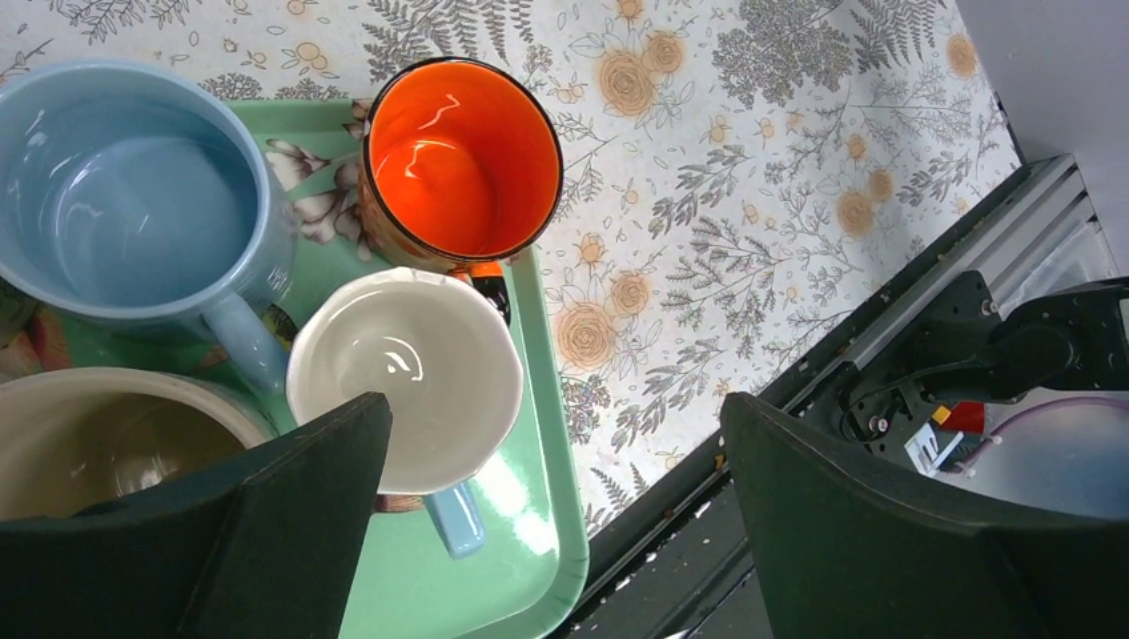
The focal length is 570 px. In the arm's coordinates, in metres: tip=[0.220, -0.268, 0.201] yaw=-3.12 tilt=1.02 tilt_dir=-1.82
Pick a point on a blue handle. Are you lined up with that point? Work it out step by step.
Blue handle: at (453, 509)
Spot straight below the gripper: (473, 389)
Error right in the image ~ -0.008 m
Error up in the image ~ -0.046 m
Image right, in the arm's axes = (cos(yaw), sin(yaw)) = (cos(-3.12), sin(-3.12)) = (-1.000, -0.022)
Image up, in the arm's axes = (-sin(yaw), cos(yaw)) = (0.022, -1.000)
Move = error right * image right + error up * image up = -0.008 * (-1.000, -0.022) + (-0.046) * (0.022, -1.000) = (0.007, 0.046) m
Target = tip + move = (0.220, -0.268) + (0.007, 0.046) = (0.227, -0.222) m
Length of the move = sqrt(0.007**2 + 0.046**2) = 0.047 m
Lined up (within 0.02 m)? 0.047 >= 0.02, so no
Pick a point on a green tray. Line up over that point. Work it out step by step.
Green tray: at (495, 595)
Spot straight below the gripper: (473, 389)
Error right in the image ~ 0.040 m
Error up in the image ~ -0.121 m
Image right, in the arm's axes = (cos(yaw), sin(yaw)) = (cos(-3.12), sin(-3.12)) = (-1.000, -0.022)
Image up, in the arm's axes = (-sin(yaw), cos(yaw)) = (0.022, -1.000)
Move = error right * image right + error up * image up = 0.040 * (-1.000, -0.022) + (-0.121) * (0.022, -1.000) = (-0.043, 0.120) m
Target = tip + move = (0.220, -0.268) + (-0.043, 0.120) = (0.177, -0.148) m
Length of the move = sqrt((-0.043)**2 + 0.120**2) = 0.127 m
Lined up before the move (within 0.02 m)? 0.127 >= 0.02, so no
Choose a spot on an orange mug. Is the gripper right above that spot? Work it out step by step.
Orange mug: at (459, 163)
Spot straight below the gripper: (473, 389)
Error right in the image ~ 0.012 m (measured parallel to the ground, though from here the point appears left of the landing spot)
Error up in the image ~ 0.126 m
Image right, in the arm's axes = (cos(yaw), sin(yaw)) = (cos(-3.12), sin(-3.12)) = (-1.000, -0.022)
Image up, in the arm's axes = (-sin(yaw), cos(yaw)) = (0.022, -1.000)
Move = error right * image right + error up * image up = 0.012 * (-1.000, -0.022) + 0.126 * (0.022, -1.000) = (-0.009, -0.126) m
Target = tip + move = (0.220, -0.268) + (-0.009, -0.126) = (0.211, -0.394) m
Length of the move = sqrt((-0.009)**2 + (-0.126)**2) = 0.126 m
Lined up (within 0.02 m)? 0.126 >= 0.02, so no
